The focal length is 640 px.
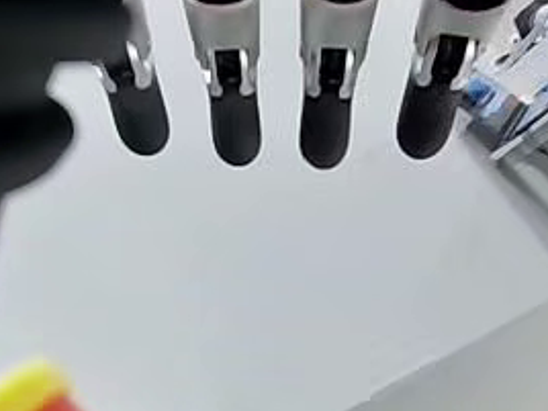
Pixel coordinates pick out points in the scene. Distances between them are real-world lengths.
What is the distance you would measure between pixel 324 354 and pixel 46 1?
2.795 feet

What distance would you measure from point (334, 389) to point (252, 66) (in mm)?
741

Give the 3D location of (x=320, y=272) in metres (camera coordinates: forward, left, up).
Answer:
(0.938, -0.068, -0.099)

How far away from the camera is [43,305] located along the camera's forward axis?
69.9 centimetres

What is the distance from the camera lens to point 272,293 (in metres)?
0.872

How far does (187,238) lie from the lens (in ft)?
2.747

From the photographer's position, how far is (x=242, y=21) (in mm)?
156

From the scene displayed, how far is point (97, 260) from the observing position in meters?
0.757

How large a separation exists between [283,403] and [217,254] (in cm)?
21.3

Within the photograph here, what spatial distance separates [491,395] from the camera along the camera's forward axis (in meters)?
0.420

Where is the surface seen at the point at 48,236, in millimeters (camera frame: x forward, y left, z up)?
(736, 257, -36)

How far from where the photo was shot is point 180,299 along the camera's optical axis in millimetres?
793

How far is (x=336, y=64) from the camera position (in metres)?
0.172

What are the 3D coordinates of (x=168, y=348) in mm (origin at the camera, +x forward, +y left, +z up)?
(755, 126, -171)

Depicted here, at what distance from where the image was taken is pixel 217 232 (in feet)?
2.852
